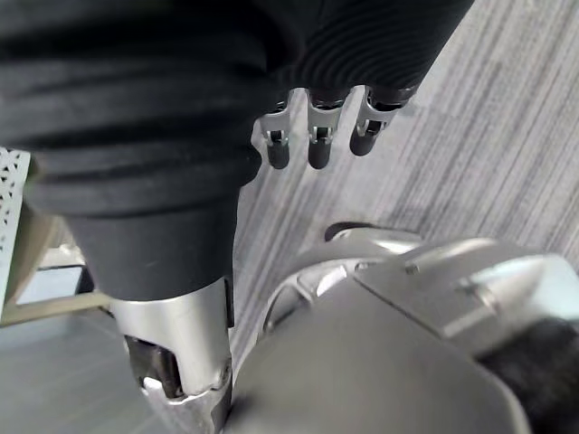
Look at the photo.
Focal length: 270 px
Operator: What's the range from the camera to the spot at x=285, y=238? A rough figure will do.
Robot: ~25 inches
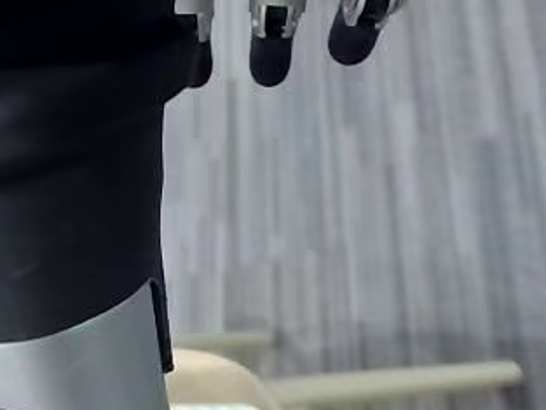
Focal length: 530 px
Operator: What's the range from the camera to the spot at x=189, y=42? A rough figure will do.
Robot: ~3 inches
